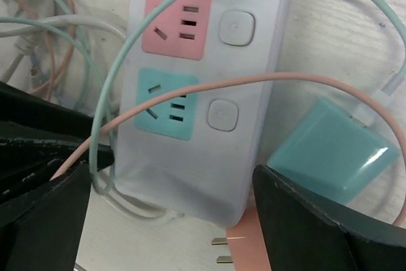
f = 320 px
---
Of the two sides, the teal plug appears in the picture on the right.
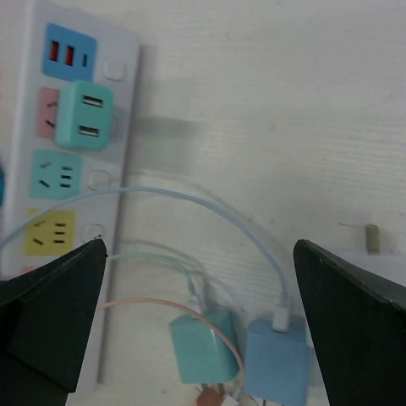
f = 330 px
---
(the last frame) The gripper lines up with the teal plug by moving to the left.
